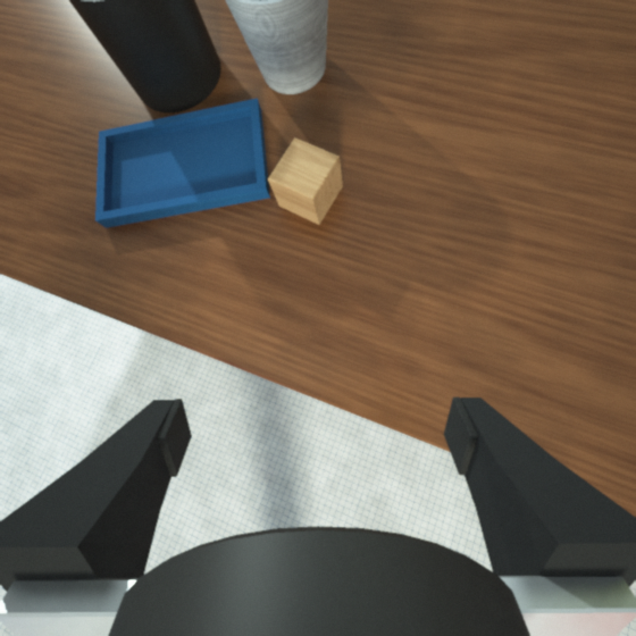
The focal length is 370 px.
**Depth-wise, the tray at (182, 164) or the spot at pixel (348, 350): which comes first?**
The spot at pixel (348, 350) sits closer.

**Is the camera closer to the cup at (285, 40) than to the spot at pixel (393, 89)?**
yes

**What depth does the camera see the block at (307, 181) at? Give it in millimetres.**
I'd say 263 millimetres.

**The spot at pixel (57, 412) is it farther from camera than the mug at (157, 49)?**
yes

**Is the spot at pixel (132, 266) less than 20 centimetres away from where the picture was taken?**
no

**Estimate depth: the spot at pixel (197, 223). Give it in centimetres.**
31.1 centimetres.

